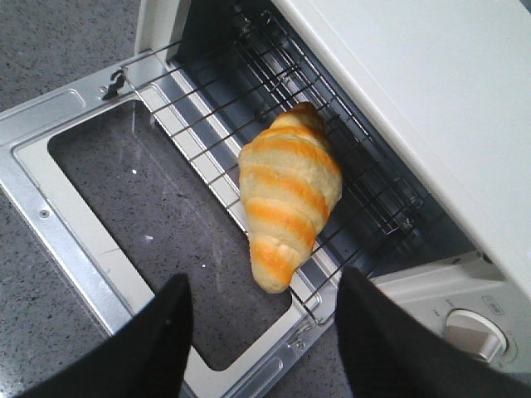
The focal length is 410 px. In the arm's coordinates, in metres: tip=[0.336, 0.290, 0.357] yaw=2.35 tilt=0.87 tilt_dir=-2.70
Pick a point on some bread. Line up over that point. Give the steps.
Bread: at (290, 174)
Spot straight below the gripper: (160, 359)
Gap right in the picture ≈ 0.064 m
Gap up in the picture ≈ 0.111 m
Picture right, in the arm's axes = (cos(yaw), sin(yaw)) = (cos(2.35), sin(2.35)) = (-0.703, 0.711)
Picture up, in the arm's axes = (-sin(yaw), cos(yaw)) = (-0.711, -0.703)
Move = gap right × picture right + gap up × picture up = 0.064 × (-0.703, 0.711) + 0.111 × (-0.711, -0.703) = (-0.124, -0.033) m
Goal = tip + move = (0.336, 0.290) + (-0.124, -0.033) = (0.212, 0.257) m
Length of the move = √((-0.124)² + (-0.033)²) = 0.128 m
Lined up before the move (within 0.02 m)? 0.128 ≥ 0.02, so no
